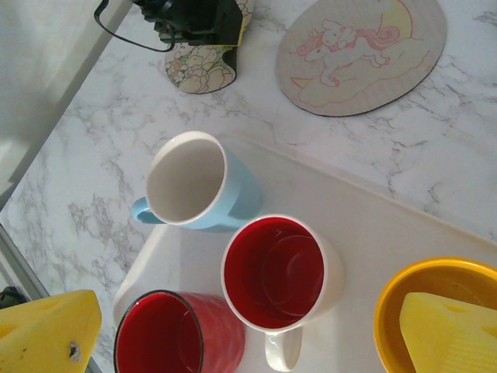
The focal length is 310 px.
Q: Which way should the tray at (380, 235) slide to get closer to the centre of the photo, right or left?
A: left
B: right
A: A
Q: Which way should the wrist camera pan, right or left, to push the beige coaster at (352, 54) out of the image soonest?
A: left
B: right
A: A
